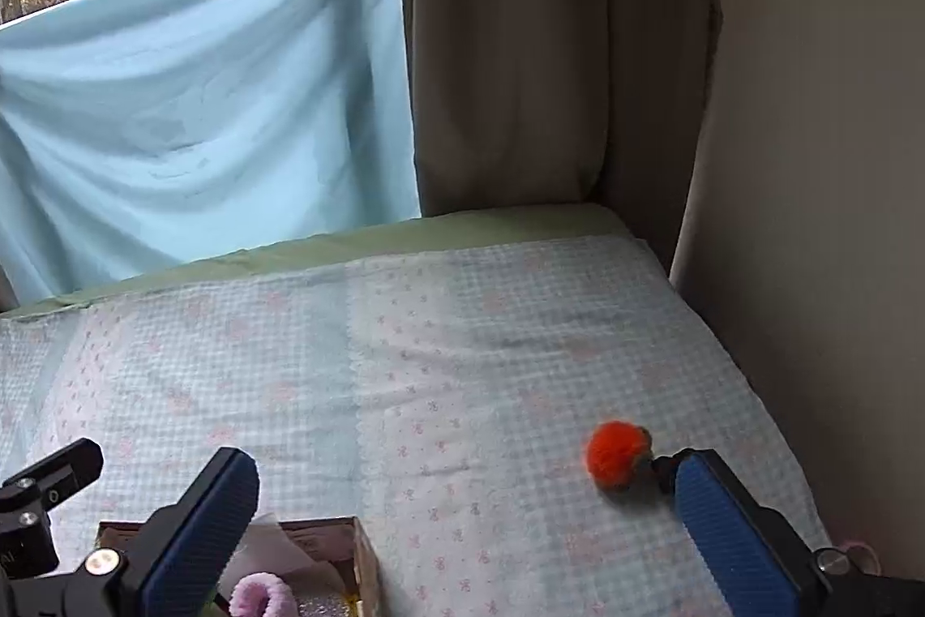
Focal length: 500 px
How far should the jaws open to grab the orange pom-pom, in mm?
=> Looks like 75 mm.
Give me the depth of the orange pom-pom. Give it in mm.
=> Looks like 501 mm.
